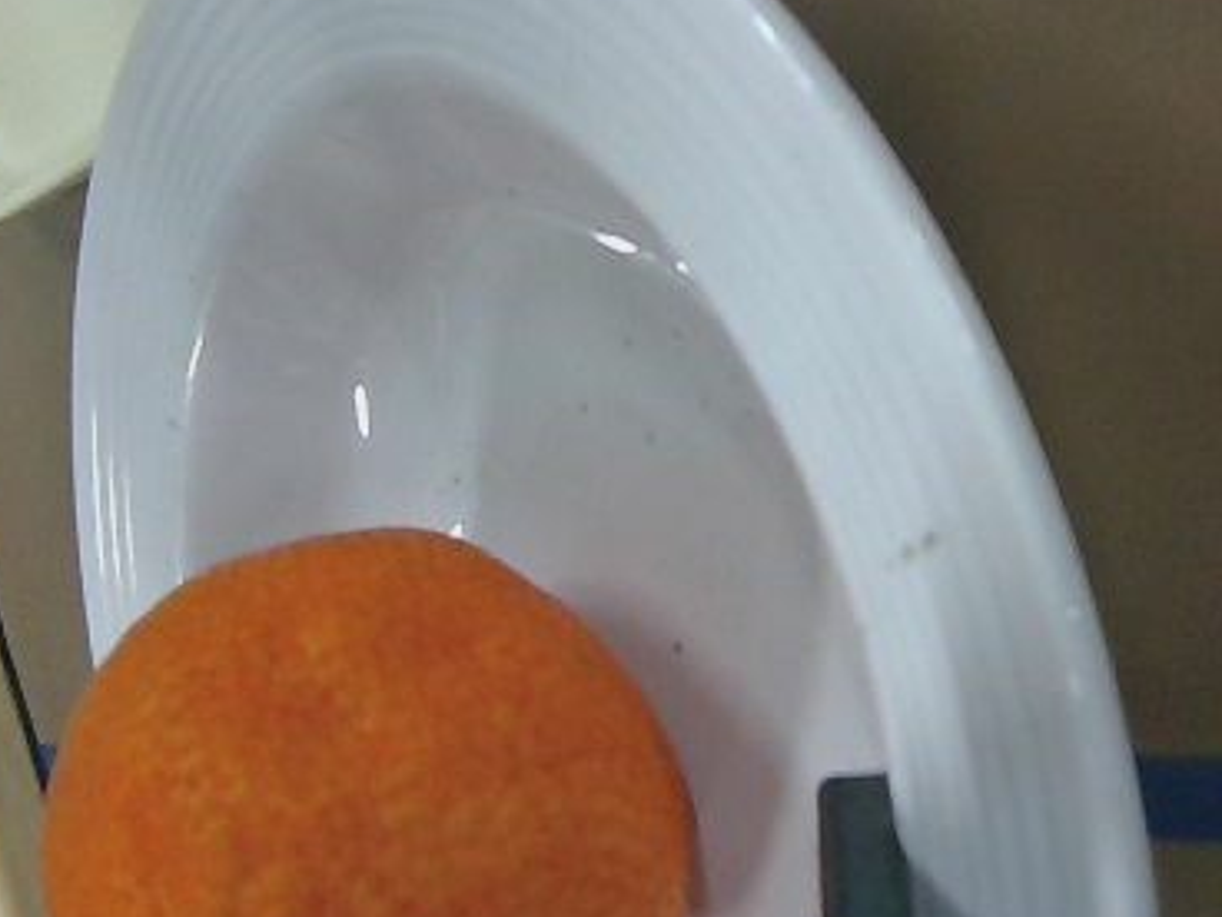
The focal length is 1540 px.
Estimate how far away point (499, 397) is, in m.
0.210
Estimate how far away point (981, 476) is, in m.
0.122
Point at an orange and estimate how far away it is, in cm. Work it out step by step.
Pixel: (370, 809)
Edges: (49, 902), (660, 732)
Span in the image = √((660 − 49)² + (902 − 732)²) = 634 px
Actual span ≈ 6.9 cm
Depth = focal length × actual span ÷ span in the image = 1540 × 6.9 ÷ 634 = 16.8 cm
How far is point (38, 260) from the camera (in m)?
0.320
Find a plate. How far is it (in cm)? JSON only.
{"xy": [503, 234], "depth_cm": 19.6}
